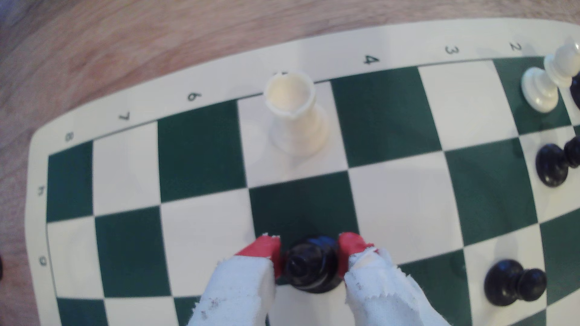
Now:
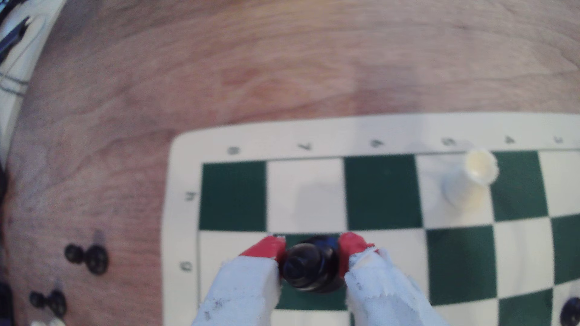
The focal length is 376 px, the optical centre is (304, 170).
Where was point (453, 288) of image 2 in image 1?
hidden
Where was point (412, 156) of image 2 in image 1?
[234, 102]
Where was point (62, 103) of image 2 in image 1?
out of view
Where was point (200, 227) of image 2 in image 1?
[47, 220]
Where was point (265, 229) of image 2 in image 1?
[92, 212]
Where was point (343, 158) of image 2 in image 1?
[158, 121]
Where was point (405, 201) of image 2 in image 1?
[227, 158]
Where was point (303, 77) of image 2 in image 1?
[130, 45]
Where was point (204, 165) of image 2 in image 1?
[49, 157]
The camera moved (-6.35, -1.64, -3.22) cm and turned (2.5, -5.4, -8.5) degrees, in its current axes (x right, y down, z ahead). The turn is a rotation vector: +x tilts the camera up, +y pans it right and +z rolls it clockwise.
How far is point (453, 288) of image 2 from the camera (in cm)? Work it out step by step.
In image 1: hidden, so can't triangulate
Estimated depth ≈ 15.4 cm
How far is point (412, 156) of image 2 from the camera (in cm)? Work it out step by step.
In image 1: (234, 102)
Lens distortion: small
Without the rotation = (234, 102) rotated by (-2.5, 5.4, 8.5) degrees = (280, 113)
Shift in x = 280 - 412 = -132 px
Pixels from centre = 280 - 304 = -24 px
Depth = (focal length * move right - pixels from centre * move ahead) / shift = (376 * (-6.35) - (-24) * (-3.22)) / (-132) = (-2387.6 - 77.28) / (-132) = -2464.88 / (-132) = 18.7 cm
